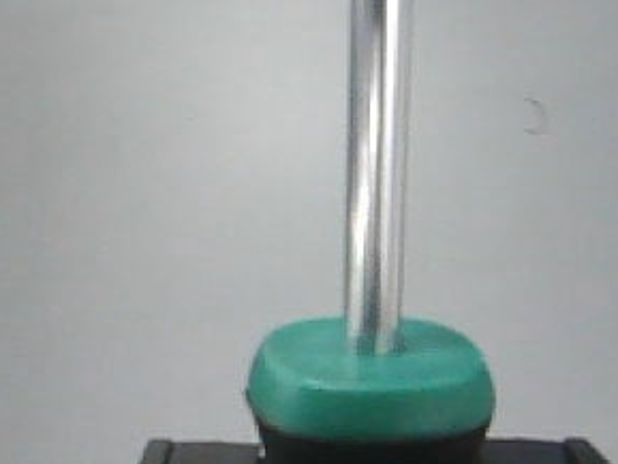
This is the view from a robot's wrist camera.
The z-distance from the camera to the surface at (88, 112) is 1684 mm.
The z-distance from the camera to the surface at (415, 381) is 98 mm.
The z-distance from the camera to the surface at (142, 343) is 1308 mm.
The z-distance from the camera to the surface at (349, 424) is 97 mm.
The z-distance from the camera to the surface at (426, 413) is 97 mm.
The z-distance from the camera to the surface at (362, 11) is 119 mm.
